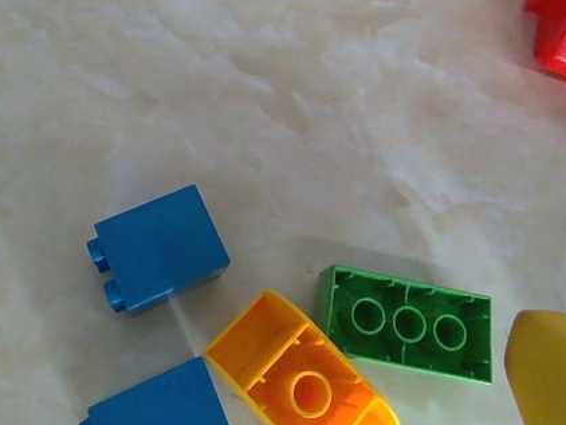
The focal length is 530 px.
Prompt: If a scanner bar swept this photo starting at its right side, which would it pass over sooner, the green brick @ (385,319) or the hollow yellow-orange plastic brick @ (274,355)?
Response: the green brick

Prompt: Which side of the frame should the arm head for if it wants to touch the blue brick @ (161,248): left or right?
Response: left

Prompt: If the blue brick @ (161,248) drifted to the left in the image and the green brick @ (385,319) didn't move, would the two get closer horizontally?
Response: no

